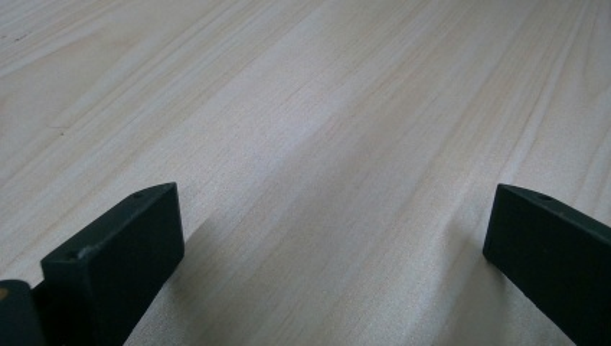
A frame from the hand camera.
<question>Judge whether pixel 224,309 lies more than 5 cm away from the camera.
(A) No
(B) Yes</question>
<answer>(B) Yes</answer>
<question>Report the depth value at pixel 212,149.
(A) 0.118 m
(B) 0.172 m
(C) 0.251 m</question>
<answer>(A) 0.118 m</answer>
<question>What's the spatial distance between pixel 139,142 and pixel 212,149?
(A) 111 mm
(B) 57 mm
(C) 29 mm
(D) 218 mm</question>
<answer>(C) 29 mm</answer>
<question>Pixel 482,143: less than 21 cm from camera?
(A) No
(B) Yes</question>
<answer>(B) Yes</answer>
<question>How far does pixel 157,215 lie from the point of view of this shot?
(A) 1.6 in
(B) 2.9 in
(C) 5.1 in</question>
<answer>(B) 2.9 in</answer>
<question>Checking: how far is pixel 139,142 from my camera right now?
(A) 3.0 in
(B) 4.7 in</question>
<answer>(B) 4.7 in</answer>
